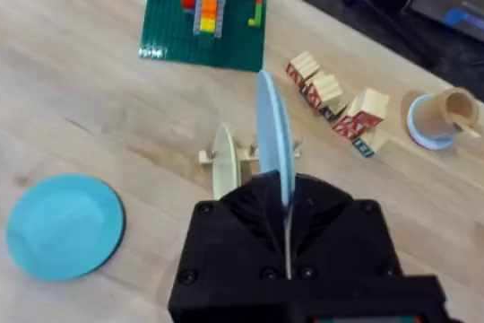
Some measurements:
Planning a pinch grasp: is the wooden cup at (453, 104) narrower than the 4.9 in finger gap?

yes

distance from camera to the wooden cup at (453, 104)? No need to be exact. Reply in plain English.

The wooden cup at (453, 104) has a depth from the camera of 43 cm.

